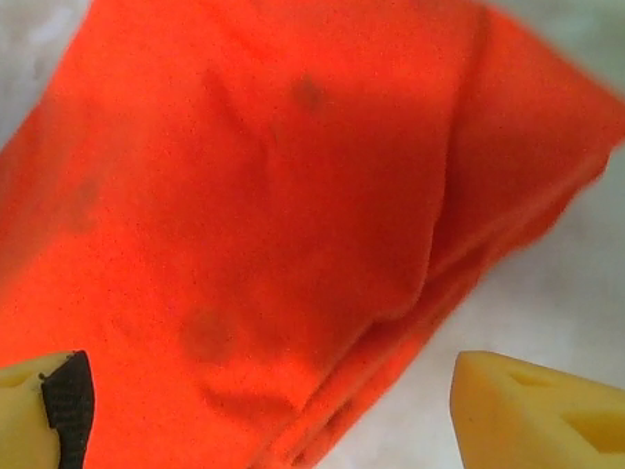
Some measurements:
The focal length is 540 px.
1. Robot, how far are your fingertips from the orange cloth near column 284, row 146, in cm? Leave out the unit.
7.6
